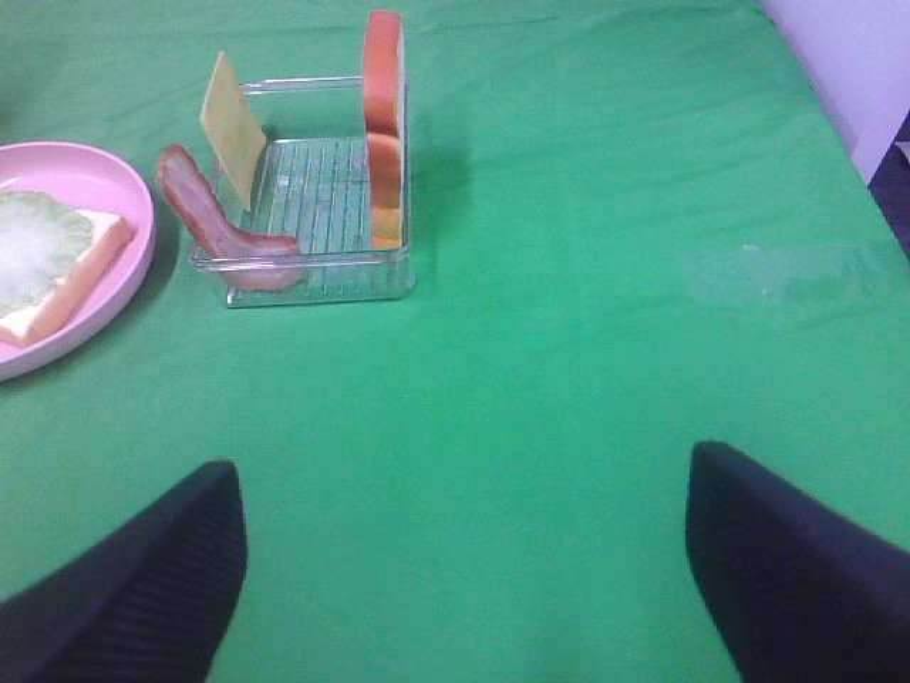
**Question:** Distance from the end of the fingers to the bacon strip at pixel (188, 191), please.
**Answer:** roughly 360 mm

